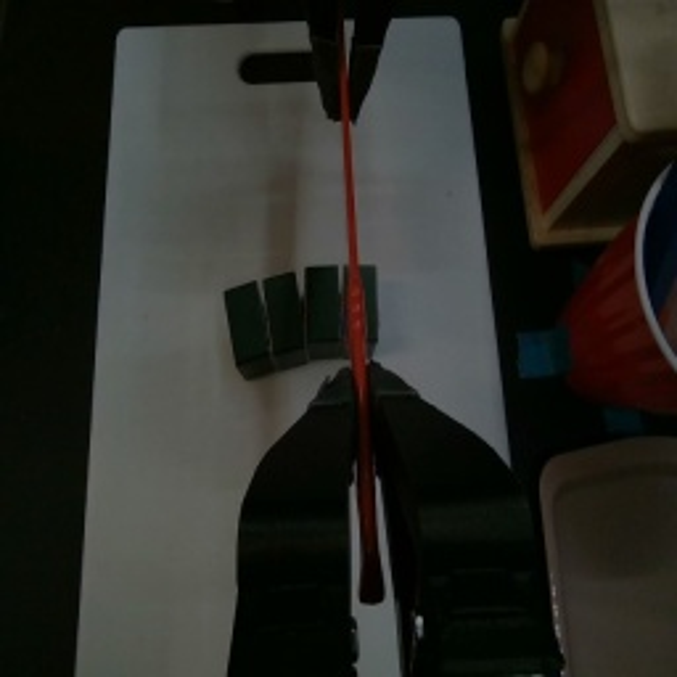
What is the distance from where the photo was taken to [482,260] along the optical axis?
29.7 cm

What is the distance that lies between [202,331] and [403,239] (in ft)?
0.494

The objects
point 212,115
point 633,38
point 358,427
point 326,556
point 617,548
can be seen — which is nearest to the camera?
point 326,556

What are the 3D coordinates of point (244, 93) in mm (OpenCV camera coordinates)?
(-76, -144, 322)

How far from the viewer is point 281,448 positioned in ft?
0.295

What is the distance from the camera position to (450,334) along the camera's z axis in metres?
0.285

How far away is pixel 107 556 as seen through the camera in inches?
10.01

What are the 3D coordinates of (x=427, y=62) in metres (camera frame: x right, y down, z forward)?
(0.069, -0.167, 0.331)

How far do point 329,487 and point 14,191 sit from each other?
0.350 m

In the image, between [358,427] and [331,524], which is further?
[358,427]

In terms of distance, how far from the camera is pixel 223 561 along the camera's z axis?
25.4 cm

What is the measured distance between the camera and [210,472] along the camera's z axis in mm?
266

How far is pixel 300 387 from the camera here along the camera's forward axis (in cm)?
27.6

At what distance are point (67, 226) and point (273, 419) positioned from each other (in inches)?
7.56

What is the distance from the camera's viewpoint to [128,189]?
1.006ft

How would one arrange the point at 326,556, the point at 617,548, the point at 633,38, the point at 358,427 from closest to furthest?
the point at 326,556, the point at 358,427, the point at 633,38, the point at 617,548

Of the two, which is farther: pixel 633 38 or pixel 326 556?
pixel 633 38

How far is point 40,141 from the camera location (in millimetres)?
316

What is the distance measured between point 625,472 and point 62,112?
0.451 metres

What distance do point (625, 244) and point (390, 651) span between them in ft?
0.693

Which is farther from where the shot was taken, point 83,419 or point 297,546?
point 83,419

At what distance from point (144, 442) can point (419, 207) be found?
0.744 feet

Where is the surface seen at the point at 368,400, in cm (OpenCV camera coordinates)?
(0.8, 1.3, 11.5)
